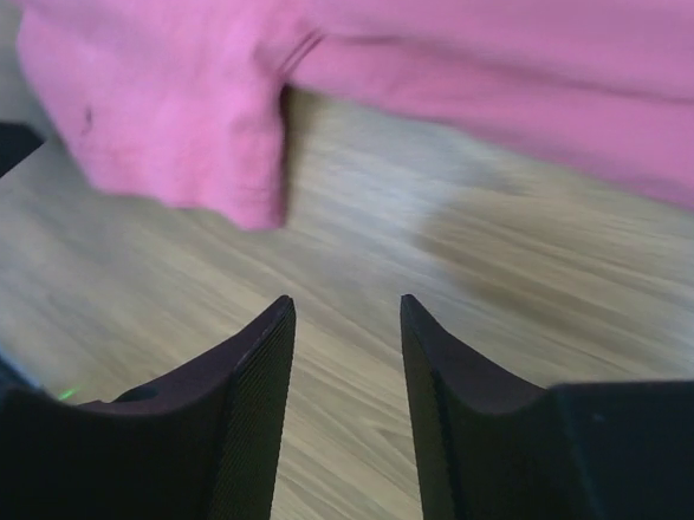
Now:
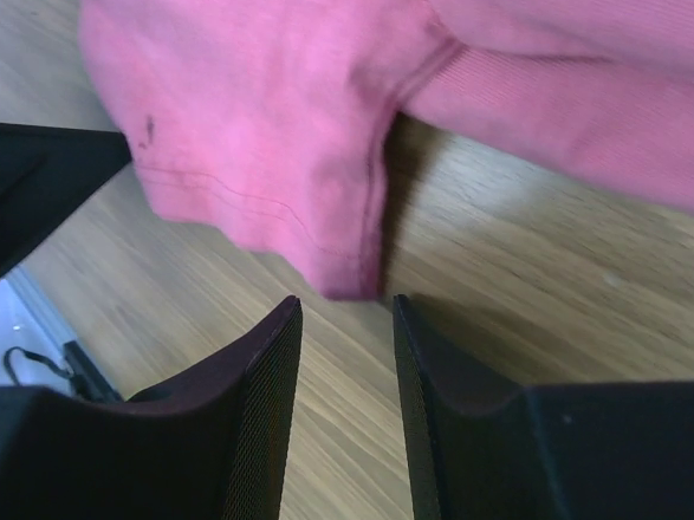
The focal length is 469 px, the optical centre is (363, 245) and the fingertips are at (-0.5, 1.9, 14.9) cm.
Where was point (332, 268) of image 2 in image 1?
[248, 201]
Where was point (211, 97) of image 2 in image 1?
[145, 86]
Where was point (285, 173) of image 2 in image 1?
[209, 137]
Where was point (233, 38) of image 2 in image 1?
[169, 37]
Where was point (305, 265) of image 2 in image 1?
[227, 204]
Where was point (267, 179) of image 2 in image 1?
[195, 144]
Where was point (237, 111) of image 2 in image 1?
[168, 95]
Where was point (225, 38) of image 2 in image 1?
[162, 37]
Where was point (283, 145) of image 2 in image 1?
[207, 116]
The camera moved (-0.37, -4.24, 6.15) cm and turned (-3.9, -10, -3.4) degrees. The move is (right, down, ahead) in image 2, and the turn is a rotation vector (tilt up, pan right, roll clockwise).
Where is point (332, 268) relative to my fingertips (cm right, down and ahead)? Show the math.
Match in image 1: (248, 201)
Lens distortion: small
With the camera's turn undone = (248, 201) rotated by (3.9, 10, 3.4) degrees = (335, 166)
Parallax in y = 166 − 268 = -102 px
Pixels from centre = 166 − 245 = -79 px
Depth = (focal length × move down − pixels from centre × move ahead) ÷ parallax = (469 × (-4.24) − (-79) × 6.15) ÷ (-102) = (-1988.56 − (-485.85)) ÷ (-102) = -1502.71 ÷ (-102) = 14.7 cm
Right of the camera = (x − centre x) × depth ÷ focal length = (332 − 363) × 14.7 ÷ 469 = -1.0 cm
Down from the camera = (y − centre y) × depth ÷ focal length = (268 − 245) × 14.7 ÷ 469 = 0.7 cm
From the fingertips = (right, down, depth) − fingertips = (-1.0, 0.7, 14.7) − (-0.5, 1.9, 14.9) = (-0.5, -1.2, -0.2) cm
Between the fingers? maybe
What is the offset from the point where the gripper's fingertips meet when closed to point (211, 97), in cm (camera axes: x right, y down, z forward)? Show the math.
Match in image 1: (145, 86)
Lens distortion: small
With the camera's turn undone = (145, 86) rotated by (3.9, 10, 3.4) degrees = (244, 50)
Parallax in y = 50 − 97 = -47 px
Pixels from centre = 50 − 245 = -195 px
Depth = (focal length × move down − pixels from centre × move ahead) ÷ parallax = (469 × (-4.24) − (-195) × 6.15) ÷ (-47) = (-1988.56 − (-1199.25)) ÷ (-47) = -789.31 ÷ (-47) = 16.8 cm
Right of the camera = (x − centre x) × depth ÷ focal length = (211 − 363) × 16.8 ÷ 469 = -5.4 cm
Down from the camera = (y − centre y) × depth ÷ focal length = (97 − 245) × 16.8 ÷ 469 = -5.3 cm
From the fingertips = (right, down, depth) − fingertips = (-5.4, -5.3, 16.8) − (-0.5, 1.9, 14.9) = (-4.9, -7.2, 1.9) cm
Between the fingers? no
